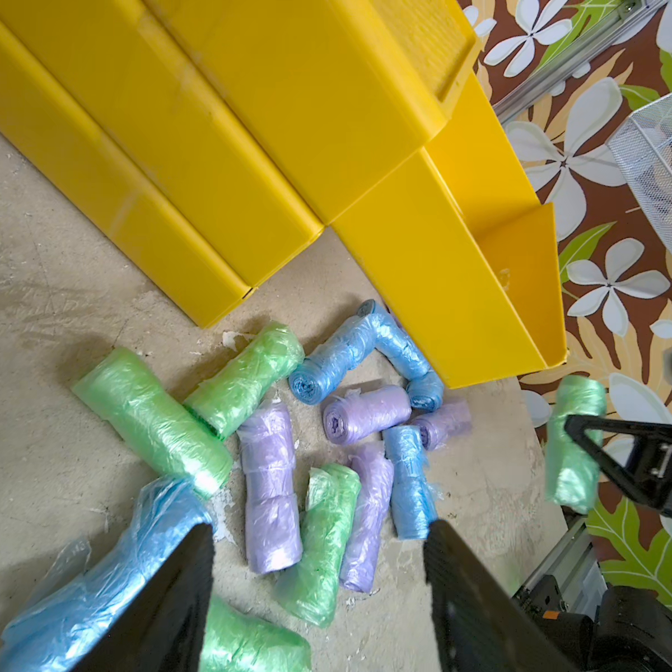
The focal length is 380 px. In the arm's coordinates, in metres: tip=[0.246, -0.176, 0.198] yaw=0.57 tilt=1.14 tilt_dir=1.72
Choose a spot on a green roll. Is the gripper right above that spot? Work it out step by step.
Green roll: at (122, 390)
Going straight down, the gripper lands at: (131, 551)
Error right in the image ≈ -0.024 m
Error up in the image ≈ 0.077 m
Image right, in the arm's axes = (cos(yaw), sin(yaw)) = (cos(0.57), sin(0.57)) = (0.842, 0.540)
Image up, in the arm's axes = (-sin(yaw), cos(yaw)) = (-0.540, 0.842)
Move = error right * image right + error up * image up = -0.024 * (0.842, 0.540) + 0.077 * (-0.540, 0.842) = (-0.062, 0.052) m
New position = tip + move = (0.246, -0.176) + (-0.062, 0.052) = (0.184, -0.124) m
Length of the move = sqrt((-0.062)^2 + 0.052^2) = 0.081 m
Lined up (within 0.02 m)? 0.081 >= 0.02, so no
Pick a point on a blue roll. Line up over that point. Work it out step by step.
Blue roll: at (413, 509)
Going straight down, the gripper lands at: (131, 551)
Error right in the image ≈ 0.247 m
Error up in the image ≈ 0.033 m
Image right, in the arm's axes = (cos(yaw), sin(yaw)) = (cos(0.57), sin(0.57)) = (0.842, 0.540)
Image up, in the arm's axes = (-sin(yaw), cos(yaw)) = (-0.540, 0.842)
Move = error right * image right + error up * image up = 0.247 * (0.842, 0.540) + 0.033 * (-0.540, 0.842) = (0.190, 0.161) m
New position = tip + move = (0.246, -0.176) + (0.190, 0.161) = (0.436, -0.015) m
Length of the move = sqrt(0.190^2 + 0.161^2) = 0.249 m
Lined up before moving (within 0.02 m)? 0.249 >= 0.02, so no
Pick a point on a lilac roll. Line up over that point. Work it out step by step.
Lilac roll: at (267, 449)
Going straight down, the gripper lands at: (131, 551)
Error right in the image ≈ 0.079 m
Error up in the image ≈ 0.061 m
Image right, in the arm's axes = (cos(yaw), sin(yaw)) = (cos(0.57), sin(0.57)) = (0.842, 0.540)
Image up, in the arm's axes = (-sin(yaw), cos(yaw)) = (-0.540, 0.842)
Move = error right * image right + error up * image up = 0.079 * (0.842, 0.540) + 0.061 * (-0.540, 0.842) = (0.034, 0.094) m
New position = tip + move = (0.246, -0.176) + (0.034, 0.094) = (0.280, -0.082) m
Length of the move = sqrt(0.034^2 + 0.094^2) = 0.100 m
Lined up before moving (within 0.02 m)? 0.100 >= 0.02, so no
